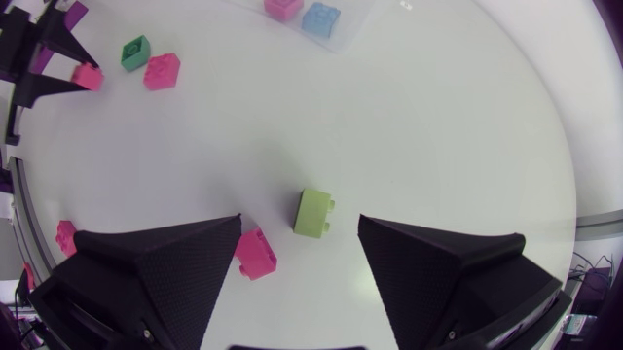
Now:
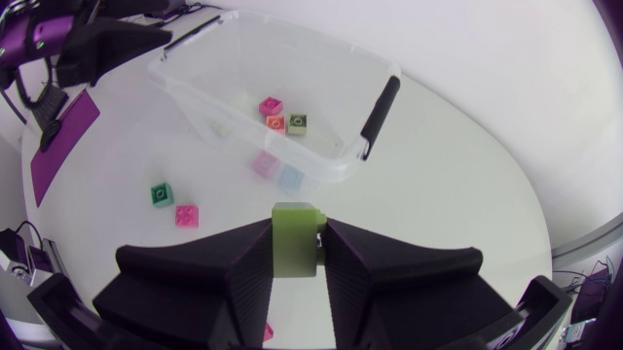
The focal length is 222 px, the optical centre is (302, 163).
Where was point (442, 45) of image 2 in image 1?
out of view
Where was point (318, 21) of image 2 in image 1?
out of view
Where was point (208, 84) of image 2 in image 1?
out of view
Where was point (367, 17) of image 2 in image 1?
out of view
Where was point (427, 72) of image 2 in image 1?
out of view
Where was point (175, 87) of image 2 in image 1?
out of view
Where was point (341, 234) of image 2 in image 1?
on the gripper
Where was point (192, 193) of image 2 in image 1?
[176, 47]
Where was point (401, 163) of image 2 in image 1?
[452, 48]
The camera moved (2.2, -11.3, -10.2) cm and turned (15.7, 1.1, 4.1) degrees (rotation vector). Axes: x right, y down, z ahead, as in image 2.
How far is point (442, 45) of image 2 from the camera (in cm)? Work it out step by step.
In image 1: out of view, so can't triangulate
Depth by eye ≈ 39.3 cm
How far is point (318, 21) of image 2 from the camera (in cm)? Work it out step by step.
In image 1: out of view, so can't triangulate
Depth by eye ≈ 53.6 cm
